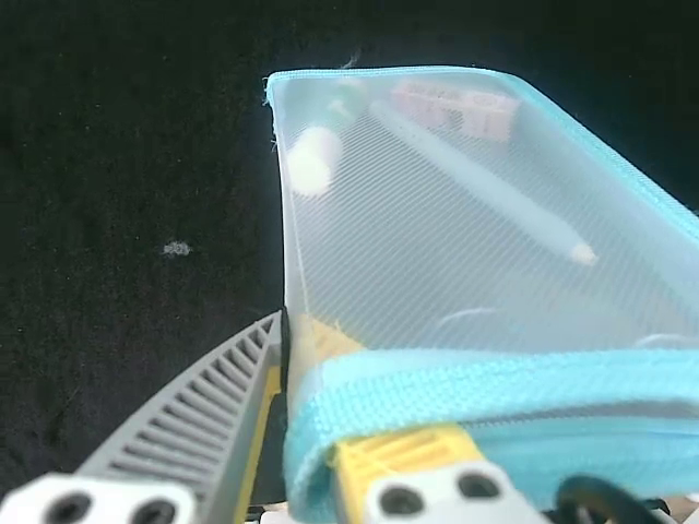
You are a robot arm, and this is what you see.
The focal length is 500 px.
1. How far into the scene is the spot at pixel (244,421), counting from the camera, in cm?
9.6
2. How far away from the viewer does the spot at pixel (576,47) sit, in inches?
10.8
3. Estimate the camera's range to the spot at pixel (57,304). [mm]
268
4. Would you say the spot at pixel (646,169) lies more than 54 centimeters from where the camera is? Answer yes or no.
No
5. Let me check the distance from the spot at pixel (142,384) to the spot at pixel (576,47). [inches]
11.8
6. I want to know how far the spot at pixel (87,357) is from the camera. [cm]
26.9
